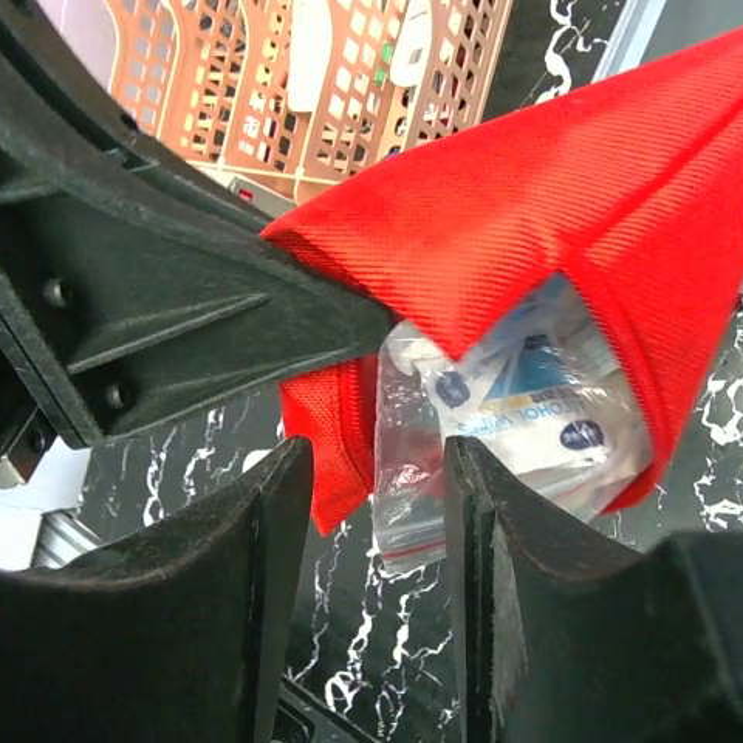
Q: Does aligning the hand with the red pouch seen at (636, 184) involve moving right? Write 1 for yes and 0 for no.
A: 1
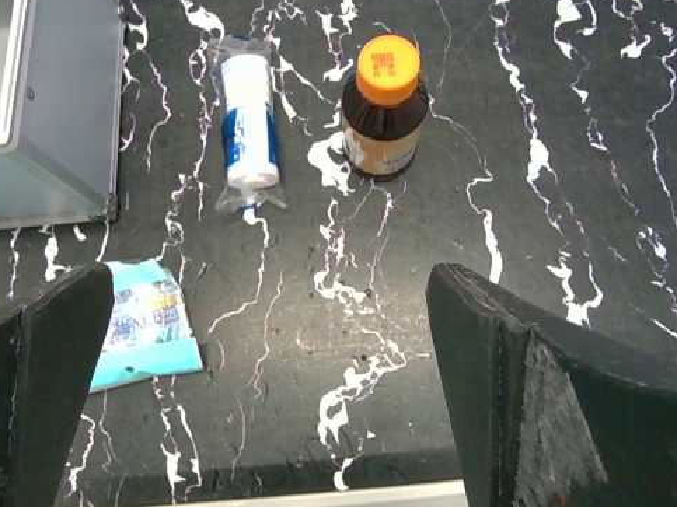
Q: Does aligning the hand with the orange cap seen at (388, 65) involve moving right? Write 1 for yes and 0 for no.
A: 1
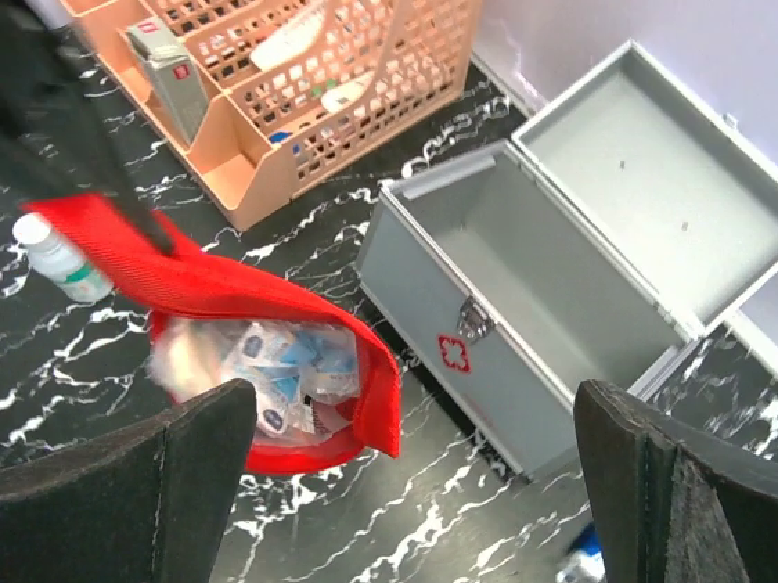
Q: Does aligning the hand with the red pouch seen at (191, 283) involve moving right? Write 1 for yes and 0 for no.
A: 0
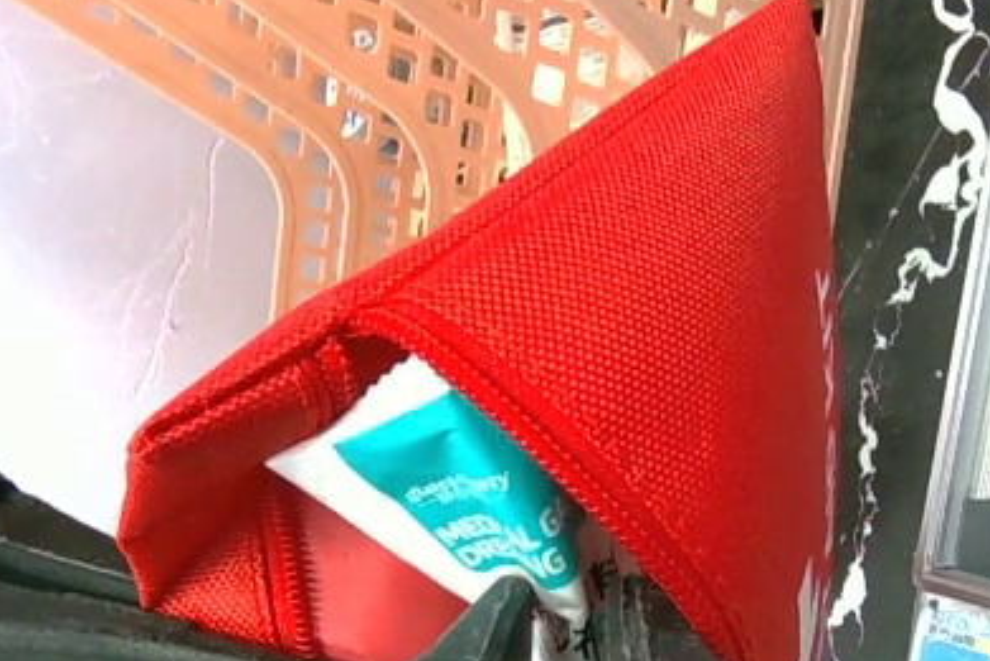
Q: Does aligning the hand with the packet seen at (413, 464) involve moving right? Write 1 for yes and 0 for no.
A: 0
